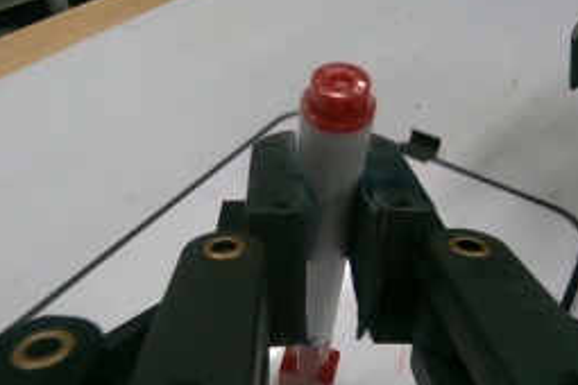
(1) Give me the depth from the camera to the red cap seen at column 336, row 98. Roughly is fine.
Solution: 8 centimetres
